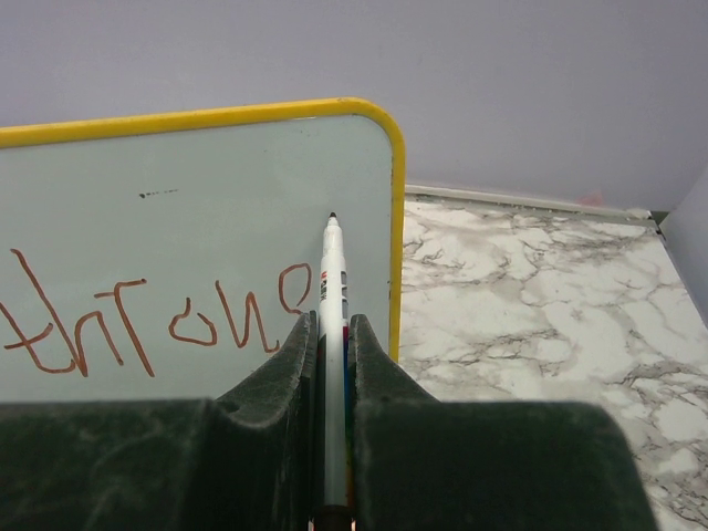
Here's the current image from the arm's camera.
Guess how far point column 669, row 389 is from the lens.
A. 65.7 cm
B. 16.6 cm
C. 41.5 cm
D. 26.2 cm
C

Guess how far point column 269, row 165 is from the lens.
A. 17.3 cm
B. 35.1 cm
A

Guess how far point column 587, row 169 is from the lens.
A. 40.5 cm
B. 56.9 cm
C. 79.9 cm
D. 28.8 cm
B

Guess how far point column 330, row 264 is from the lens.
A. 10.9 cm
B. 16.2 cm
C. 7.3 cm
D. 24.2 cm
B

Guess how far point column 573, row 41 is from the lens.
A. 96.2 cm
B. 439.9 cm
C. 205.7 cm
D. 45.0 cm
D

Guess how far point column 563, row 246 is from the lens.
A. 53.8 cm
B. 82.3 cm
A

